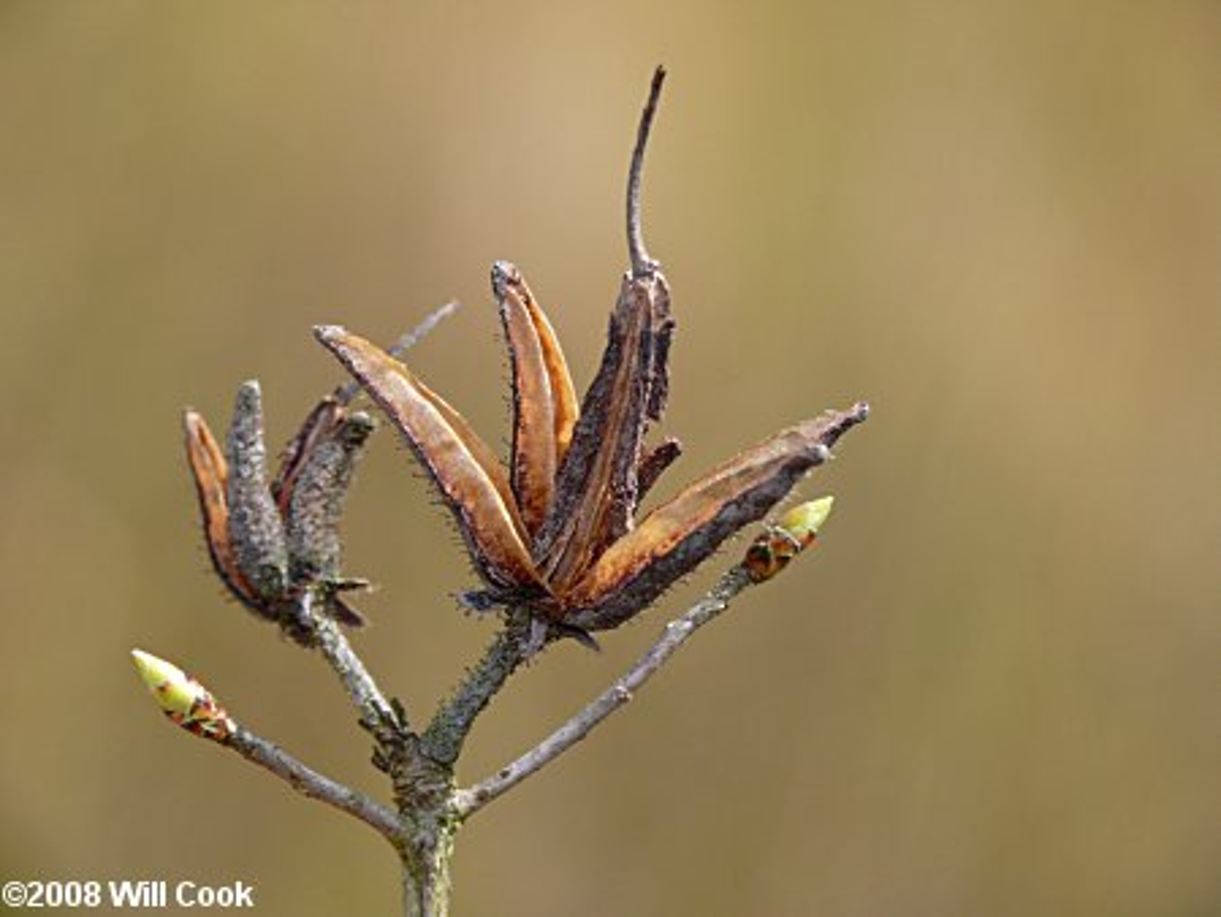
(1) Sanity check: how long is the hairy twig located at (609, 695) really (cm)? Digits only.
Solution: 2.0
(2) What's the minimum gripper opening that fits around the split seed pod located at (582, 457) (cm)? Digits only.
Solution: 2.9
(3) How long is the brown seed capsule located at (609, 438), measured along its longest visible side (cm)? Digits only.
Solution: 1.8
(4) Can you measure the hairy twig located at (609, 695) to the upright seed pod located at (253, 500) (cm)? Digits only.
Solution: 2.5
